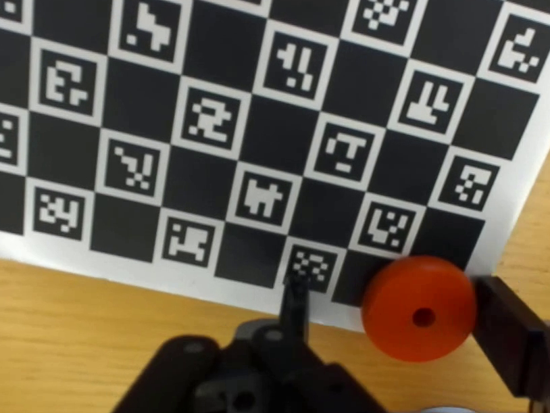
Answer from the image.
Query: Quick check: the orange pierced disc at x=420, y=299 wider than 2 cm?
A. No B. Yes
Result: B
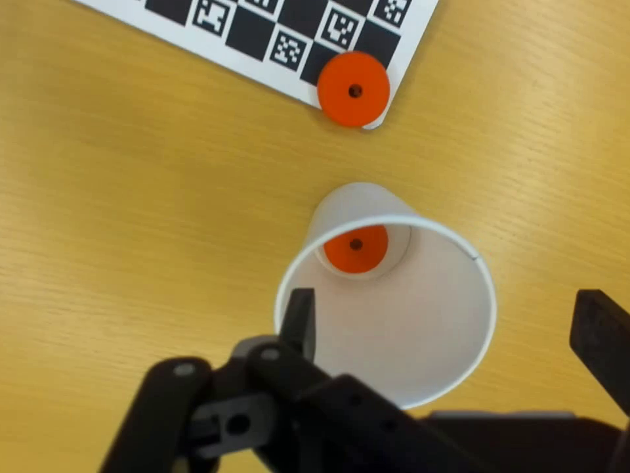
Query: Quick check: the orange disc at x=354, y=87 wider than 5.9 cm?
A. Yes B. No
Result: B
